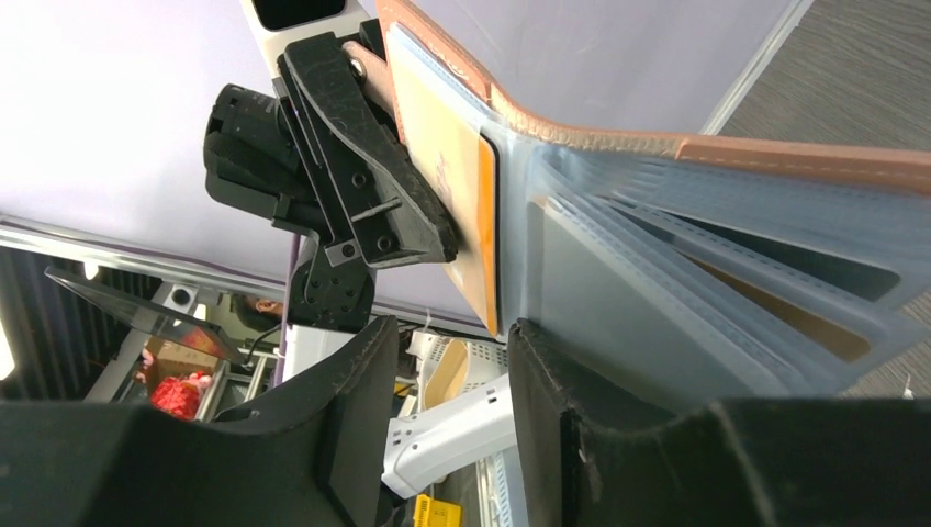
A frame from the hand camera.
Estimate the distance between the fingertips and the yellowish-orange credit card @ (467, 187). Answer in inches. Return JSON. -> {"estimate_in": 1.8}
